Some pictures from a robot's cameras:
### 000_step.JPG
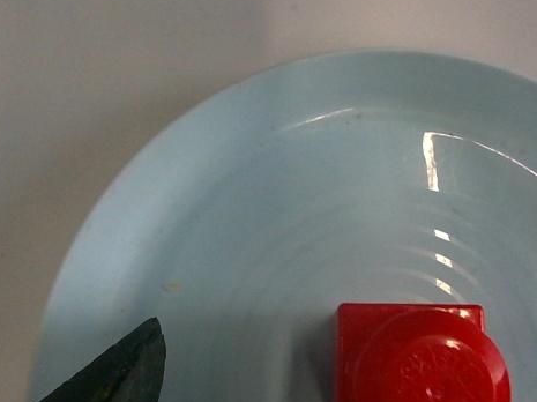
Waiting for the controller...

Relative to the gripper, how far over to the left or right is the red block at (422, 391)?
Right: 0.3 inches
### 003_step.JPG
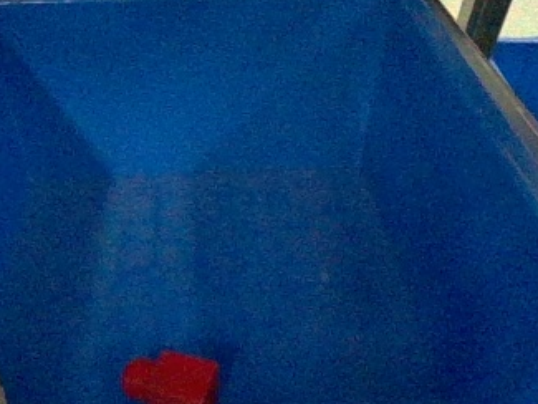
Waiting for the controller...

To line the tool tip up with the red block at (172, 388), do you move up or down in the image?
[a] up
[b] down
b
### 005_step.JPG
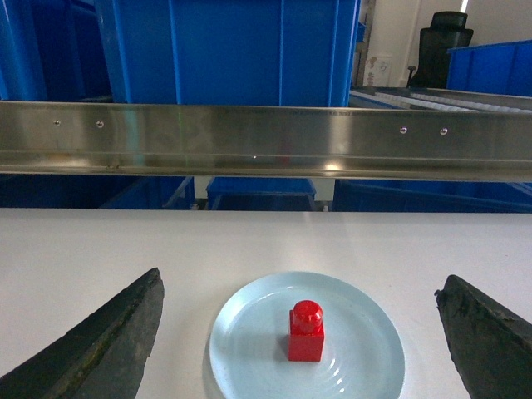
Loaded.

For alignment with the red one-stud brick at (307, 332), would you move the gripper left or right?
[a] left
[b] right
b
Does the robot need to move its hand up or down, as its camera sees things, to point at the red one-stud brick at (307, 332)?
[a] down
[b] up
a
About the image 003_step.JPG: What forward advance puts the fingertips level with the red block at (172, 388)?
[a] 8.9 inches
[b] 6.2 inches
a
